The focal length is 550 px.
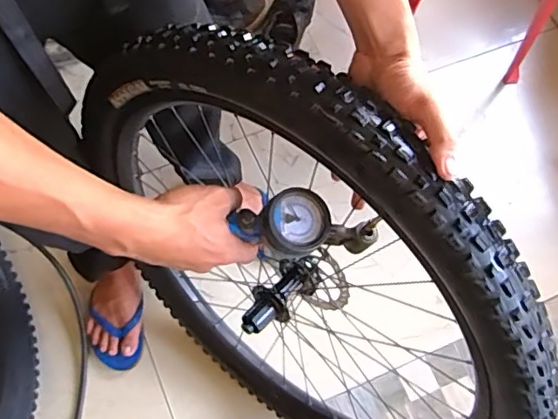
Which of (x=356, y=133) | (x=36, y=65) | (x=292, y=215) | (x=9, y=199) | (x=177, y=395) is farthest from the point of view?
(x=177, y=395)

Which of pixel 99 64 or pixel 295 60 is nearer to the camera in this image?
pixel 295 60

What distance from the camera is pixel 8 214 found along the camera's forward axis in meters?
0.398

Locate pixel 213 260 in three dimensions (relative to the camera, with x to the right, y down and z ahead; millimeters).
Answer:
(-60, 47, 510)

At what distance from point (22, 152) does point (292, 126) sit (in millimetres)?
219

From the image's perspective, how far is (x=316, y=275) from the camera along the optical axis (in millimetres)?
776

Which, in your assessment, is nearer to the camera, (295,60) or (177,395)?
(295,60)

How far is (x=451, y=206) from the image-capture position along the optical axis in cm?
44.9

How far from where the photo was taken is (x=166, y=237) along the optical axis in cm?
46.1

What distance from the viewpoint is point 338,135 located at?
466 mm

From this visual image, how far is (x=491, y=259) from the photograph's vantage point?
17.86 inches

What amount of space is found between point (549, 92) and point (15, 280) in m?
1.277

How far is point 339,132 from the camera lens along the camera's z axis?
464mm

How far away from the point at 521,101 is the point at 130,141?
1015mm

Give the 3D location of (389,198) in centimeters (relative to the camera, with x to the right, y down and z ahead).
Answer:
(9.5, -0.9, 46.9)

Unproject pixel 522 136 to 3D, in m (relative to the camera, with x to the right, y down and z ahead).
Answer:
(0.598, -0.179, 1.340)

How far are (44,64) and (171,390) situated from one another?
68.4 cm

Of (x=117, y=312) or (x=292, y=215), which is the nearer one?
(x=292, y=215)

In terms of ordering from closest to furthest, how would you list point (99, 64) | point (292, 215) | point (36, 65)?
point (292, 215) < point (36, 65) < point (99, 64)

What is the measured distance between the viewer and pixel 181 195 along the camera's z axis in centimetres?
48.0

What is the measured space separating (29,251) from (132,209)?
2.698ft

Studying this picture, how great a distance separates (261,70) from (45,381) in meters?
0.845

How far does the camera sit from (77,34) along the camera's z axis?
649 mm
